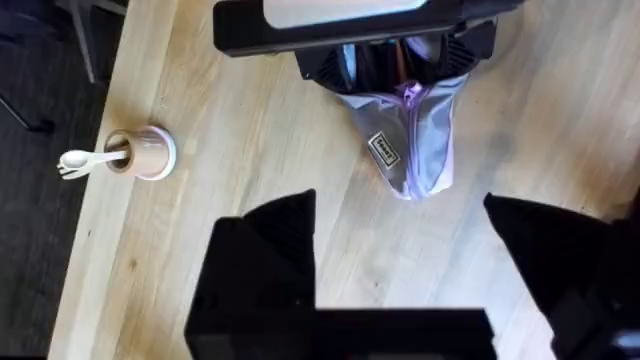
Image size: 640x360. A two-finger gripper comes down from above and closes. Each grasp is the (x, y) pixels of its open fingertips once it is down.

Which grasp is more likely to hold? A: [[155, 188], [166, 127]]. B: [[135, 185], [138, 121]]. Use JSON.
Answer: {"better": "B", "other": "slips"}

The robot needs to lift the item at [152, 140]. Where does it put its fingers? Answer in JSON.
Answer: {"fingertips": [[112, 128], [135, 178]]}

